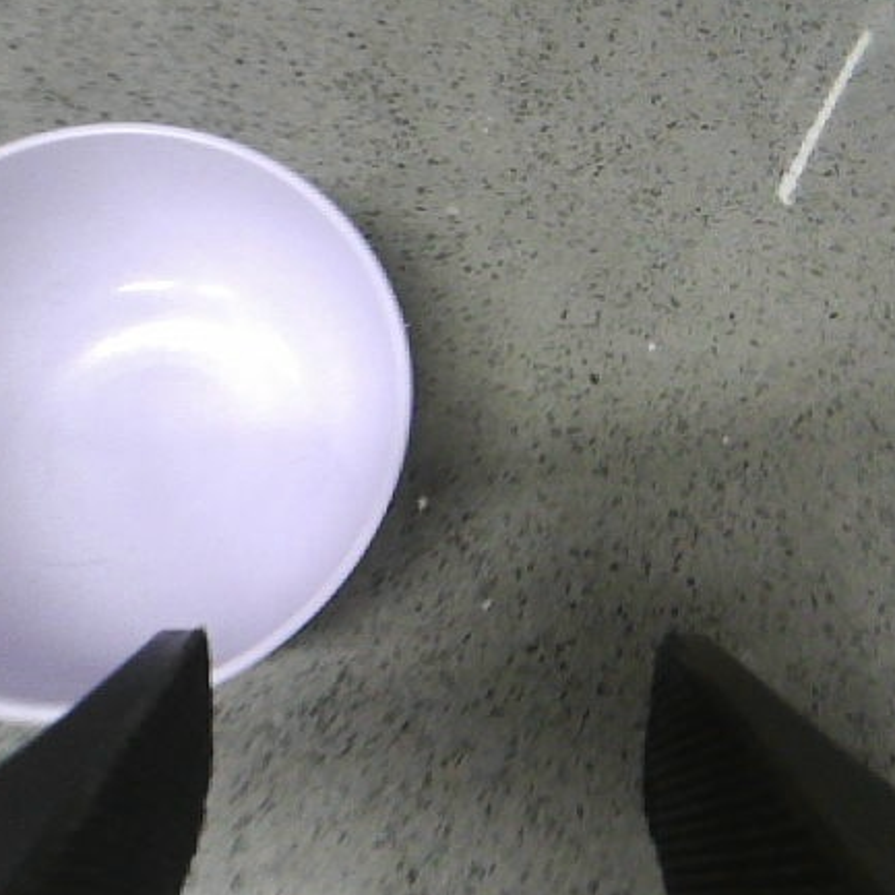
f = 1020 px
<question>In this image, is the bowl seen at x=96, y=391 less than 11 cm from the tips of the fingers? (Y/N)</question>
<answer>N</answer>
